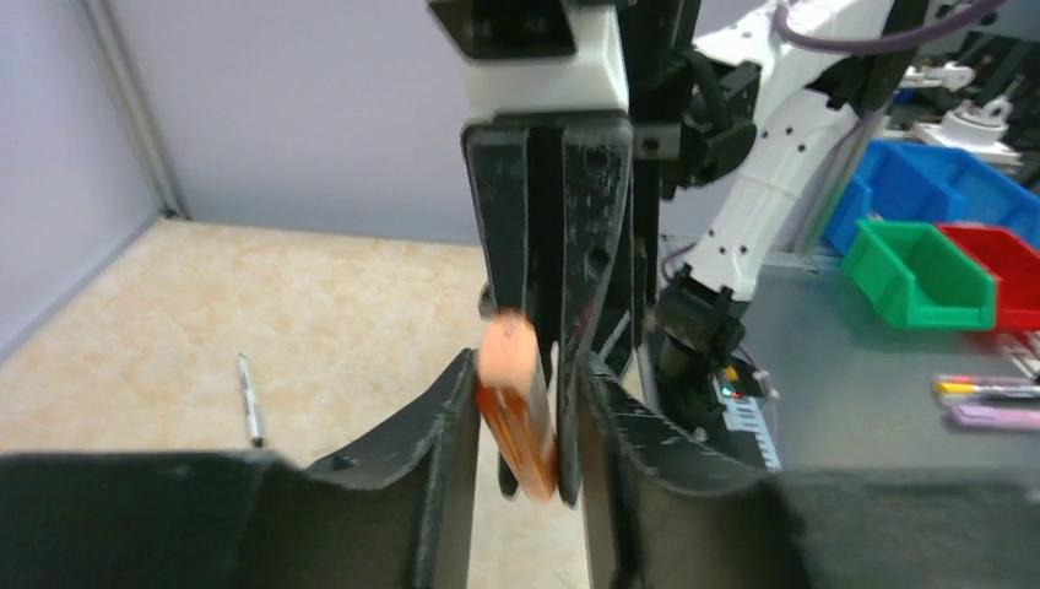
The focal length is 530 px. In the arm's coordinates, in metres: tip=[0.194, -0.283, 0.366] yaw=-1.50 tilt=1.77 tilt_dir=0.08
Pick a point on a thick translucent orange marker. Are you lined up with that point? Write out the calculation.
Thick translucent orange marker: pixel (510, 377)
Going straight down, the gripper lands: below the image
Offset right in the image ≈ -0.003 m
Offset up in the image ≈ -0.021 m (measured in the arm's xy plane; from this camera angle, the point appears above the landing spot)
Image right, in the arm's axes = (cos(yaw), sin(yaw)) = (cos(-1.50), sin(-1.50)) = (0.071, -0.997)
Image up, in the arm's axes = (-sin(yaw), cos(yaw)) = (0.997, 0.071)
Move = offset right × image right + offset up × image up = -0.003 × (0.071, -0.997) + (-0.021) × (0.997, 0.071) = (-0.021, 0.002) m
Goal = tip + move = (0.194, -0.283) + (-0.021, 0.002) = (0.173, -0.281) m
Distance to move = √((-0.021)² + 0.002²) = 0.021 m
Lined up (within 0.02 m)? 0.021 ≥ 0.02, so no
